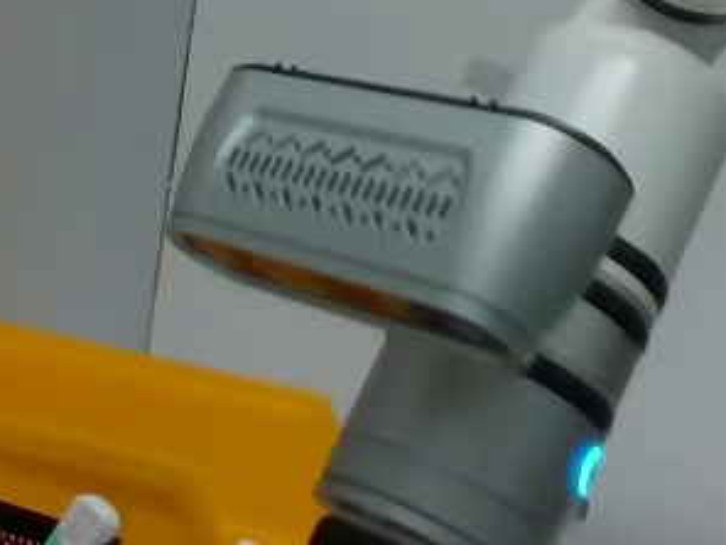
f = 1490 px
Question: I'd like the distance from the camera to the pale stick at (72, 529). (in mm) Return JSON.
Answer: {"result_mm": 434}

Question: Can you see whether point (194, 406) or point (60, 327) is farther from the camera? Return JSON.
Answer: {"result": "point (60, 327)"}

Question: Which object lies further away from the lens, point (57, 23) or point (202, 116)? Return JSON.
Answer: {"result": "point (202, 116)"}

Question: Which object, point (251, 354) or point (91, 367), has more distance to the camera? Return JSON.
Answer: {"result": "point (251, 354)"}

